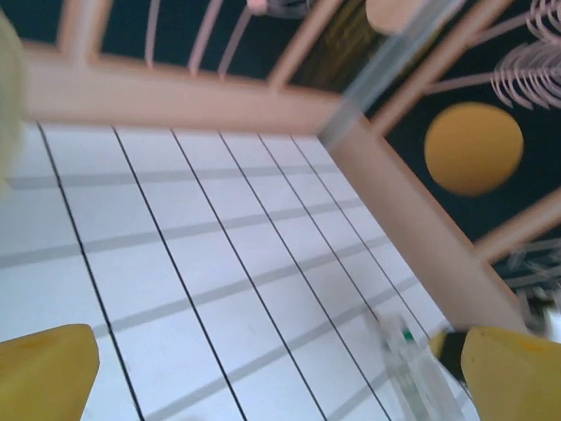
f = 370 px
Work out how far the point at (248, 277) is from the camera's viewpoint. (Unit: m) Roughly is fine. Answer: Roughly 0.53 m.
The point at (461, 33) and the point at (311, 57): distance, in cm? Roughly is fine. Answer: Roughly 30 cm.
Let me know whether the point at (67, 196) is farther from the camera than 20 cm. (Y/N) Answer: Y.
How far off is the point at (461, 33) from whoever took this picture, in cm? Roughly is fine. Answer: Roughly 72 cm.
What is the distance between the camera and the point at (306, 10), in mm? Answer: Roughly 592 mm.
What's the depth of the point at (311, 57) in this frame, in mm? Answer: Roughly 691 mm.
